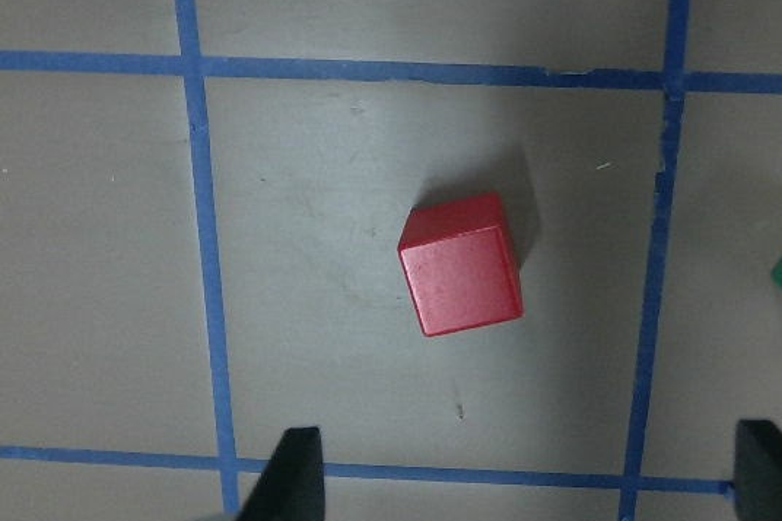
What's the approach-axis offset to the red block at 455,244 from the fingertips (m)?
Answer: around 0.149 m
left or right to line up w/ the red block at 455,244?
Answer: left
